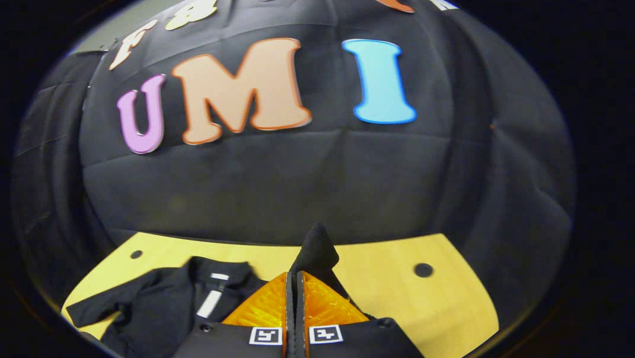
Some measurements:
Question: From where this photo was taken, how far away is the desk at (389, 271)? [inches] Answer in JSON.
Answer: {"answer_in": 14.4}

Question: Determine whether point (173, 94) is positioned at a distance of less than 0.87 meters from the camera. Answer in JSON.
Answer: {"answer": true}

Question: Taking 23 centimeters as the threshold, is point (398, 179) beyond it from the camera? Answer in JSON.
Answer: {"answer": true}

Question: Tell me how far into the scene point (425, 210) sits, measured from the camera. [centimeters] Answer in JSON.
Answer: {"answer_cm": 51.3}

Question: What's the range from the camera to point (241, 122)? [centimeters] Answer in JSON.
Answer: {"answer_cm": 44.1}

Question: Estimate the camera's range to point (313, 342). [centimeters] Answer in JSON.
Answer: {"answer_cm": 4.9}

